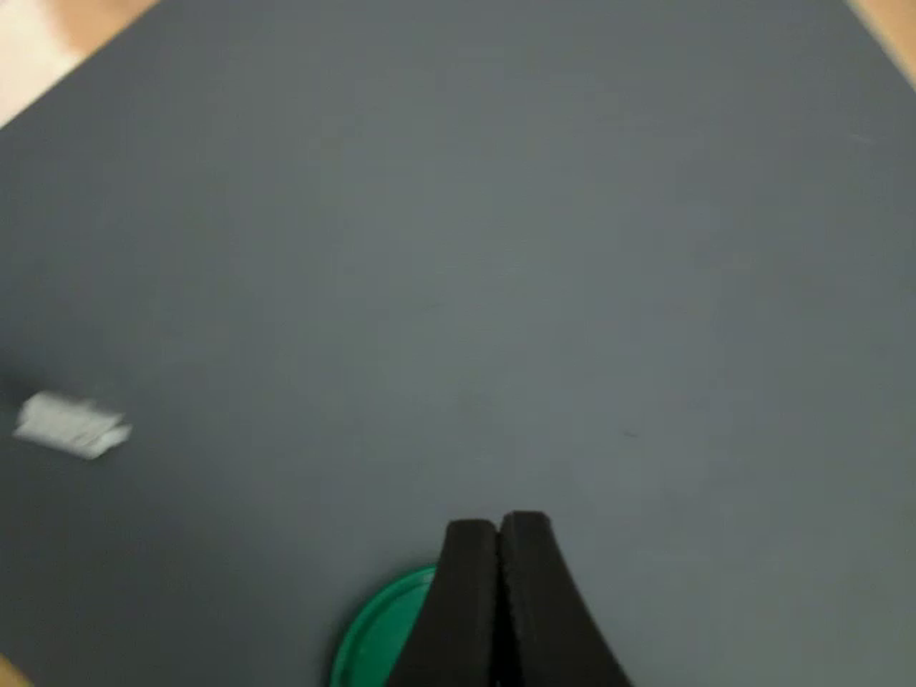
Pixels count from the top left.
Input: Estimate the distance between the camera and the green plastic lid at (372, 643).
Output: 12.2 inches
